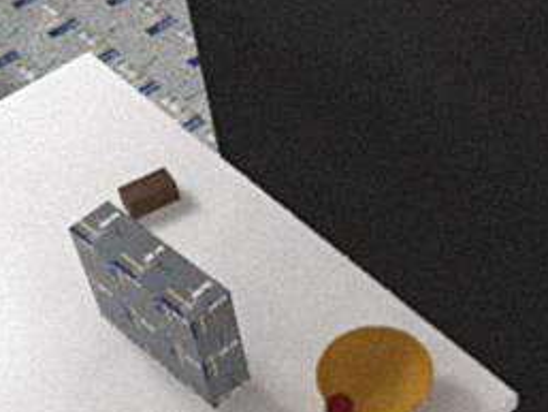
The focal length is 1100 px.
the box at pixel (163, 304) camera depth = 1.21m
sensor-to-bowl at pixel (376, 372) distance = 1.31m
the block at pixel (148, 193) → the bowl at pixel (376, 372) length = 0.42m
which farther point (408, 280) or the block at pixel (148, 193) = point (408, 280)
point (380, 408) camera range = 1.27m
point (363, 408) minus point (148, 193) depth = -0.25m
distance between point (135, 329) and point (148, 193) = 0.24m
